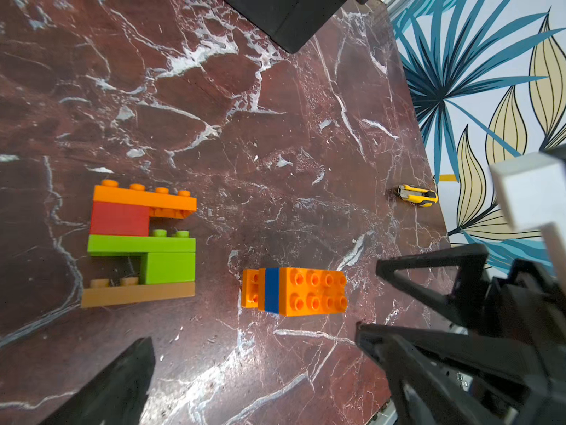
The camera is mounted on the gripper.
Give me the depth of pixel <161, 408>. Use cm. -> Roughly 16.4 cm.
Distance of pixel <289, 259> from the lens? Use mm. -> It's roughly 265 mm from the lens.
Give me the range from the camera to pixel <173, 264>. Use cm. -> 15.9 cm from the camera.
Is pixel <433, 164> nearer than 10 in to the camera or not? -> no
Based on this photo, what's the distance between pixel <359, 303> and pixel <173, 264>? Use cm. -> Just about 25.8 cm.
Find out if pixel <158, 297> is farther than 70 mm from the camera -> yes
